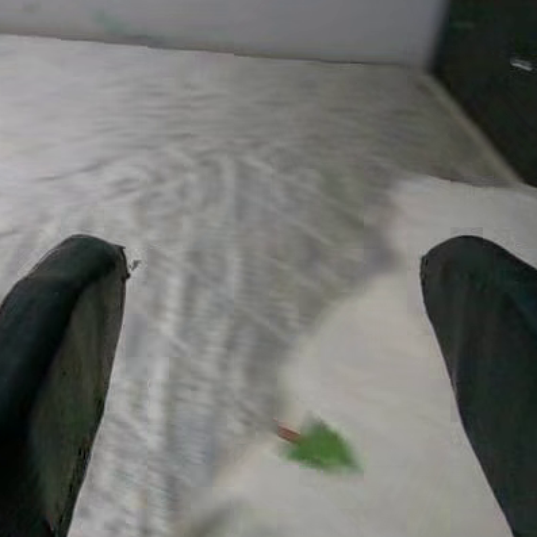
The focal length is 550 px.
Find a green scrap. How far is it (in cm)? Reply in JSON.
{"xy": [323, 445], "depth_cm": 36.3}
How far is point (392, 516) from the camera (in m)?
0.33
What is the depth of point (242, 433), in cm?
52.1
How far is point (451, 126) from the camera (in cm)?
110.1
